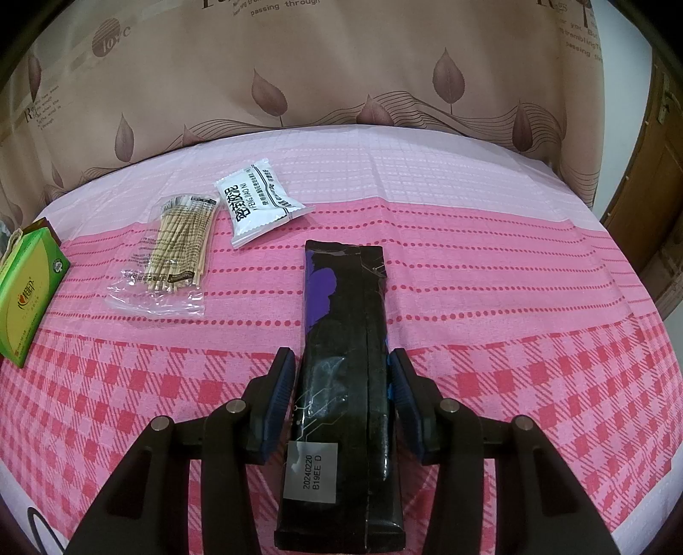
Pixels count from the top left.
**Question:** Give me the range from the camera to the spot at (225, 196).
**Answer:** 195 millimeters or so.

**Question:** In this picture, how far from the camera is the spot at (398, 232)?
**Answer:** That's 184 millimeters.

**Question:** Measure the spot at (153, 186) to the spot at (519, 199), straight line.
**Answer:** That's roughly 443 millimeters.

**Question:** How far back from the lens is the spot at (519, 199)?
**Answer:** Approximately 232 millimeters.

**Question:** Is the spot at (184, 306) in front of the spot at (202, 391), as seen from the camera?
**Answer:** no

**Question:** Say whether the spot at (194, 404) is located less than 250 millimeters from the camera that shot this.
**Answer:** yes

